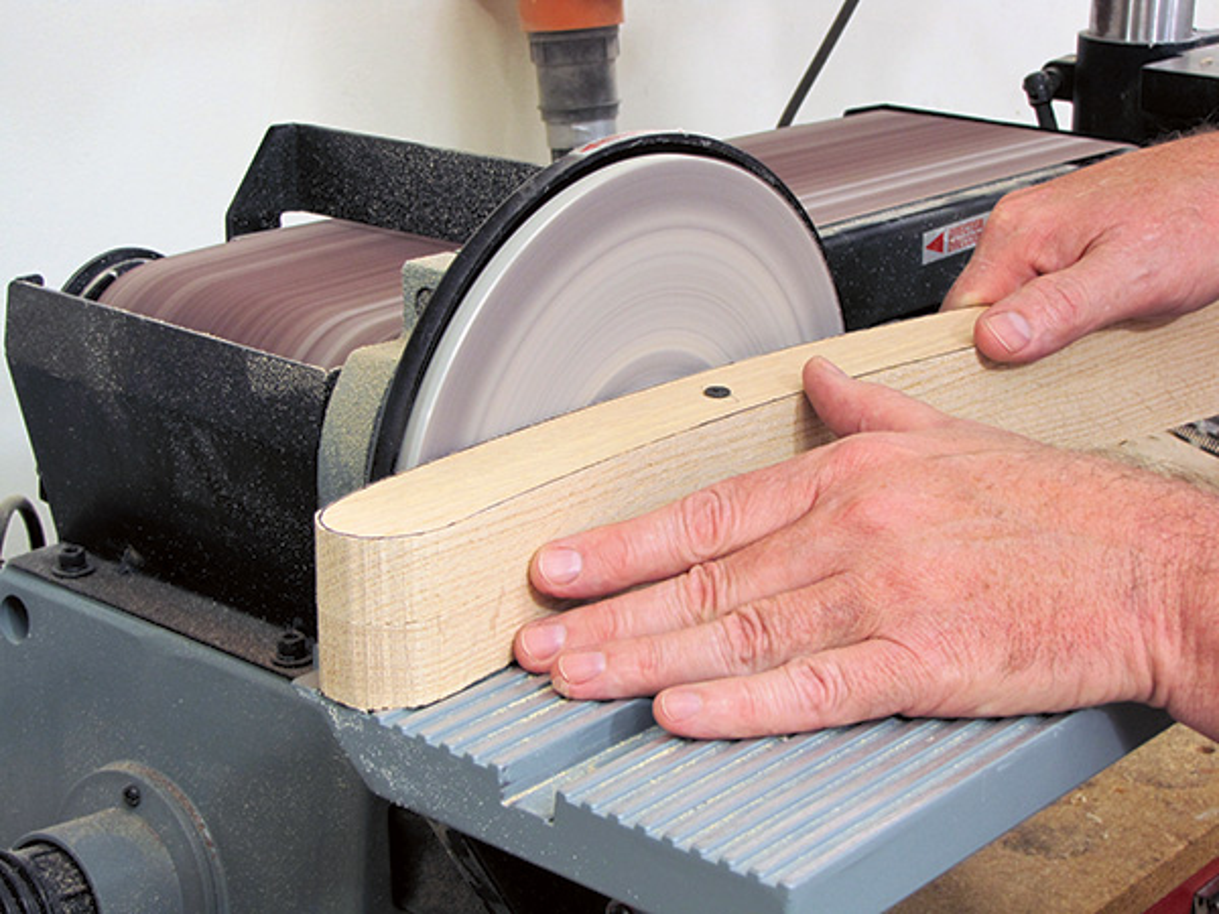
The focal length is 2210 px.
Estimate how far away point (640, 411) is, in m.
0.921
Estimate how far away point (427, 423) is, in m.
0.886
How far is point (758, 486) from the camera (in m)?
0.889
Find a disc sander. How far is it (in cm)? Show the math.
Location: (606, 293)
Endpoints: (391, 395), (797, 204)
Apparent span = √((797 − 391)² + (395 − 204)²) = 449 px
Physical span ≈ 19.0 cm
Distance from the camera = focal length × physical span / apparent span = 2210 × 19.0 / 449 = 93.5 cm
